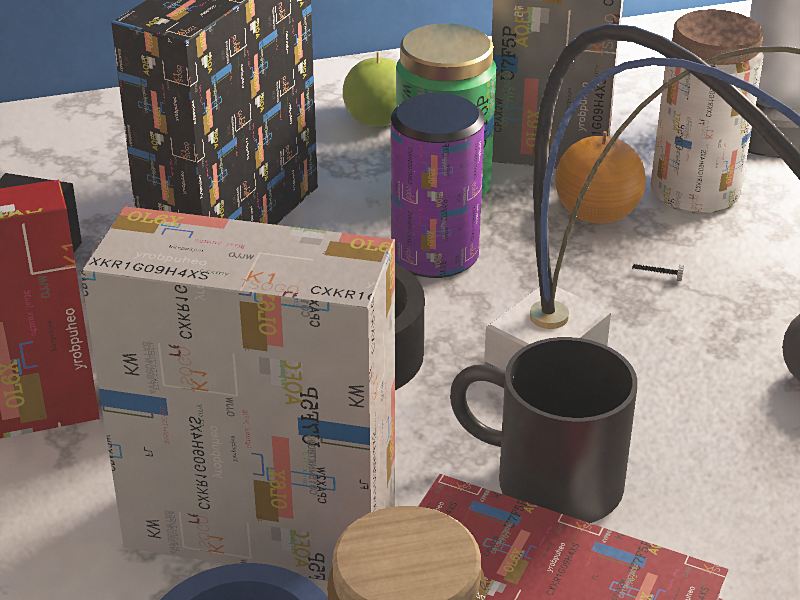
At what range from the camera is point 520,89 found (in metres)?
1.167

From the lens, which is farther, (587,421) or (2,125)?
(2,125)

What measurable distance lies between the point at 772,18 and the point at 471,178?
0.315 meters

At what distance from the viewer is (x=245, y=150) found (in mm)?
1061

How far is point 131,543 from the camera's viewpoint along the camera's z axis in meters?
0.859

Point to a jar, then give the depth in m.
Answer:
(702, 119), 1.095 m

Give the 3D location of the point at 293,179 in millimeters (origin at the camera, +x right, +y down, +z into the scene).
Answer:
(-83, -93, 1139)

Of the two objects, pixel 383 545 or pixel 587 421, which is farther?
pixel 587 421

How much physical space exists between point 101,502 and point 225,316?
8.36 inches

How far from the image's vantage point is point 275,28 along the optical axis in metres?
1.049

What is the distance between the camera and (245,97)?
40.94 inches

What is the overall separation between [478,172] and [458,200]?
0.081ft

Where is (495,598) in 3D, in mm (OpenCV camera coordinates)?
(52, 162, 799)

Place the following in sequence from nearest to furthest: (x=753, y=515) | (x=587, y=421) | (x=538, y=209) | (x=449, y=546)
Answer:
(x=449, y=546), (x=587, y=421), (x=753, y=515), (x=538, y=209)

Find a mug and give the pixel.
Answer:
(554, 446)

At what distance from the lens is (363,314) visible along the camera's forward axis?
0.721 metres

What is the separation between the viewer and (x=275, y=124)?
1.089 m

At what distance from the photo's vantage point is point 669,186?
114.2 cm

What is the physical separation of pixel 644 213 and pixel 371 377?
0.463 m
